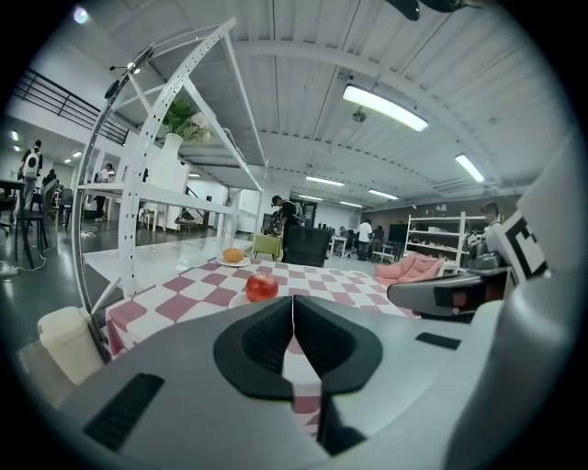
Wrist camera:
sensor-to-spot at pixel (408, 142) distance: 1.96 m
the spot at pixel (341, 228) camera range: 5.31 m
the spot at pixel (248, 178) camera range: 1.42 m
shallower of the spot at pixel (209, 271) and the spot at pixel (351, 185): the spot at pixel (209, 271)
